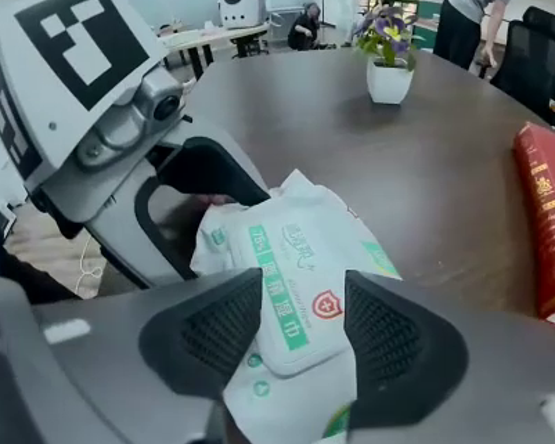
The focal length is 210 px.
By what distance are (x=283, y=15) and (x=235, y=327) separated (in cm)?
522.1

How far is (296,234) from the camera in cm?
14.7

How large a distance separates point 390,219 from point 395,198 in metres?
0.027

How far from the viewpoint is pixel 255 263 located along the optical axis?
136 millimetres

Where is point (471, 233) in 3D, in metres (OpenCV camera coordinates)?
(0.184, 0.021, 0.156)

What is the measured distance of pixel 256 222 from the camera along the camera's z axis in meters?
0.158

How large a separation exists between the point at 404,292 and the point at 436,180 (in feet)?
0.640

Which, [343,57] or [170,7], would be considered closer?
[343,57]

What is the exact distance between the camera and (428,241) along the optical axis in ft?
0.537

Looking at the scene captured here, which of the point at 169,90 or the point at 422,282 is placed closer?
the point at 169,90

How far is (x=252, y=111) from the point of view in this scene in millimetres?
329

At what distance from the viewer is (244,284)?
0.313ft

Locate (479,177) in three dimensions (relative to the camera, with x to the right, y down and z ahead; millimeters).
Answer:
(246, -40, 184)

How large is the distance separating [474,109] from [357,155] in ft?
1.014

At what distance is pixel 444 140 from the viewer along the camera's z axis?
22.7 centimetres

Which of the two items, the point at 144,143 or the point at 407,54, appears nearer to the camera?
the point at 144,143

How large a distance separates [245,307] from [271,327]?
0.023 meters

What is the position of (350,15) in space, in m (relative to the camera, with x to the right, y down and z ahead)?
(1.597, -4.682, 3.136)

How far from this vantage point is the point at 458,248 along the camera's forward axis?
0.153 metres

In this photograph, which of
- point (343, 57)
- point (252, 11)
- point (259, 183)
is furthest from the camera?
point (252, 11)

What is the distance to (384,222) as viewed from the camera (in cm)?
18.2

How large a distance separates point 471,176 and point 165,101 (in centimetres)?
31.3

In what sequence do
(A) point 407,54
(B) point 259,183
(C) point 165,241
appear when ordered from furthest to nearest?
(A) point 407,54 > (B) point 259,183 > (C) point 165,241
